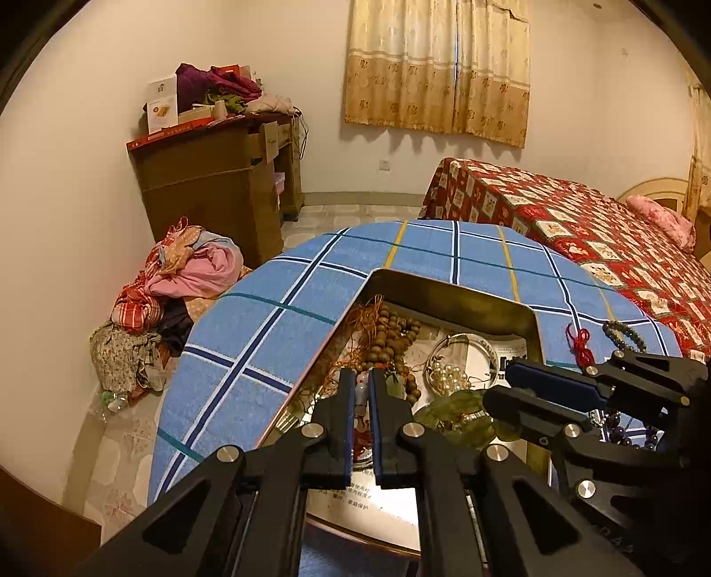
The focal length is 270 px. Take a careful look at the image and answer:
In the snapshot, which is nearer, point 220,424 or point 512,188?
point 220,424

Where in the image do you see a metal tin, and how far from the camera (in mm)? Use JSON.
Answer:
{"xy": [462, 295], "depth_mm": 222}

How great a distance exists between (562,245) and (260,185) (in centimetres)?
109.8

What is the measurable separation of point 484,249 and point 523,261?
0.204 feet

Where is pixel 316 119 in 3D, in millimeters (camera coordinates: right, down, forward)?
(-316, -1406, 1690)

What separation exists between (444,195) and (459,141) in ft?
3.466

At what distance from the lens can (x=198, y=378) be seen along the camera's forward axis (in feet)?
0.595

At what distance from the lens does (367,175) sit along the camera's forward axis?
2.025m

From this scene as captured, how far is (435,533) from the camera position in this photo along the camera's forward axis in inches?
1.62

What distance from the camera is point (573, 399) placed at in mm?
98

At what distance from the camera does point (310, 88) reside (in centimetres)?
151.2

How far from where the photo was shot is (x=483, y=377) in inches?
7.82

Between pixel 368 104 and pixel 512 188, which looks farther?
pixel 368 104

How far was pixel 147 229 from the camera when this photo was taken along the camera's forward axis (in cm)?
95.8

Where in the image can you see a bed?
[600,235]

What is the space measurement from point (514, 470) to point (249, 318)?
0.231 m

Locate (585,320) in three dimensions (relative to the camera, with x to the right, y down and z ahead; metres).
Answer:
(0.270, 0.017, 0.244)

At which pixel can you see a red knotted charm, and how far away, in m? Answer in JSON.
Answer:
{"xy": [580, 344], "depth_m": 0.210}

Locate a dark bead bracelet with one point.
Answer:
(625, 333)

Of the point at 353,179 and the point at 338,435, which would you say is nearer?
the point at 338,435

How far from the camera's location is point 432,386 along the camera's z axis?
0.189 metres
